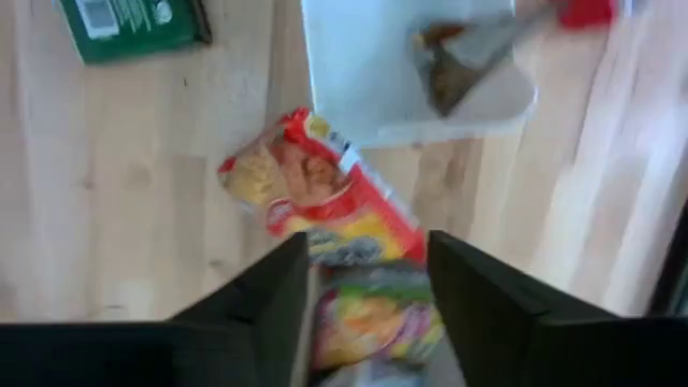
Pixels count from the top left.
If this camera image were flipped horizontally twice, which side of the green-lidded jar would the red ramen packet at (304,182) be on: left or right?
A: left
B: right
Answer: B
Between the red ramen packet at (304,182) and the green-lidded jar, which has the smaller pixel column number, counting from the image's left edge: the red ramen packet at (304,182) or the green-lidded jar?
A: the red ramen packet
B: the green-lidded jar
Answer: B
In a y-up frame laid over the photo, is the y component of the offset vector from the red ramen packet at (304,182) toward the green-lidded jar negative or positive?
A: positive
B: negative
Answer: A
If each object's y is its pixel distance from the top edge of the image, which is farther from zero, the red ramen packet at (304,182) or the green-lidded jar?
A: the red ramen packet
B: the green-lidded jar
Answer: A
